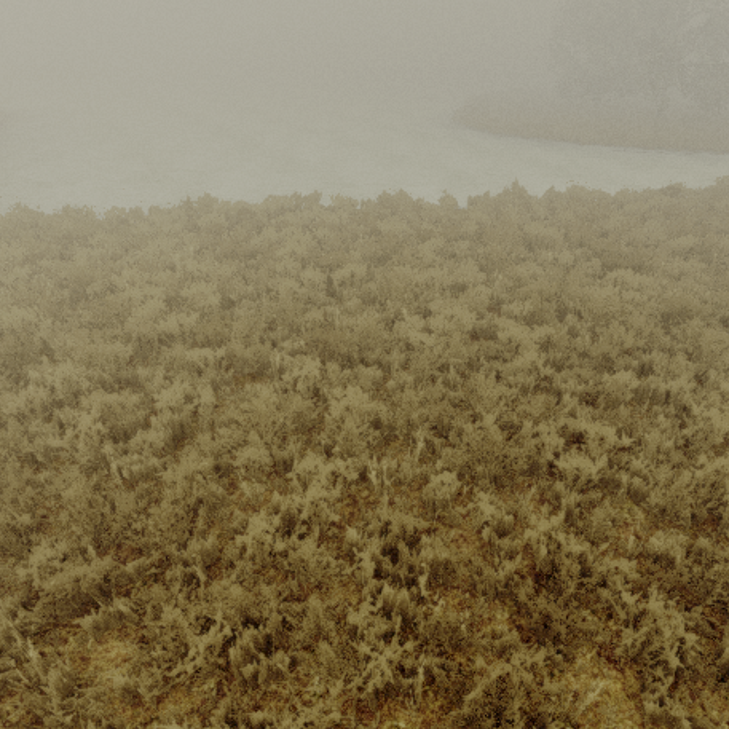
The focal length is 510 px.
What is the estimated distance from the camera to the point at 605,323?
27.0 ft

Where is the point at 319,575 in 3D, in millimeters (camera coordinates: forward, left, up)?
(4370, 375, -1846)

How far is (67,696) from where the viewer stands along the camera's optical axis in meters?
3.74

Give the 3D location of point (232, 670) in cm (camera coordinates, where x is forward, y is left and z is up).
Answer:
(385, 100, -235)

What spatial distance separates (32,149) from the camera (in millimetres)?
25080

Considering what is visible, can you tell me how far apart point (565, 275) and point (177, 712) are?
364 inches

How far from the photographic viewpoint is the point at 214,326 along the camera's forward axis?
7637mm

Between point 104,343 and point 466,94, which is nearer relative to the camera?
point 104,343

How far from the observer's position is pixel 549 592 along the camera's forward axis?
12.6ft

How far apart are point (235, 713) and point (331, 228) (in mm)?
11342

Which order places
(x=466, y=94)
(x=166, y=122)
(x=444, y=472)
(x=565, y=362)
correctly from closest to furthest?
(x=444, y=472) < (x=565, y=362) < (x=166, y=122) < (x=466, y=94)

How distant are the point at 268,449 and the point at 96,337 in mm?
3539

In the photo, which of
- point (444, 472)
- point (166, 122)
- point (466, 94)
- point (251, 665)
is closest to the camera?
point (251, 665)

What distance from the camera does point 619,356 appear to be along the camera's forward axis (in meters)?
7.34

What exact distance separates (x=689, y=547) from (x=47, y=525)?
249 inches

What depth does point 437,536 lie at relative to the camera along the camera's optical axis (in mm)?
4475

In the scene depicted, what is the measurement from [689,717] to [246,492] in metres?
4.22

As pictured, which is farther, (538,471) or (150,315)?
(150,315)

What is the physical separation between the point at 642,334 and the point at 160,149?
25.0 meters

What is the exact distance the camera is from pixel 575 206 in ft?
45.7

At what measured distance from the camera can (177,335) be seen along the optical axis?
807cm
